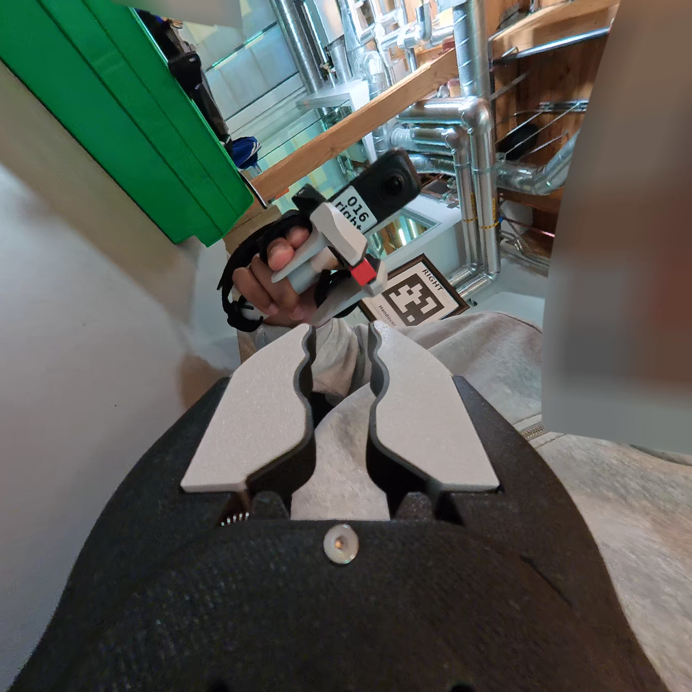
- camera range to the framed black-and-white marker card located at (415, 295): 37.1 in
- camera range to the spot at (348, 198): 10.3 in
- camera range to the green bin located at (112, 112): 9.7 in
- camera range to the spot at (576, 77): 90.6 in
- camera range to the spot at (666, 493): 7.7 in
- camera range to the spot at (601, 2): 68.7 in
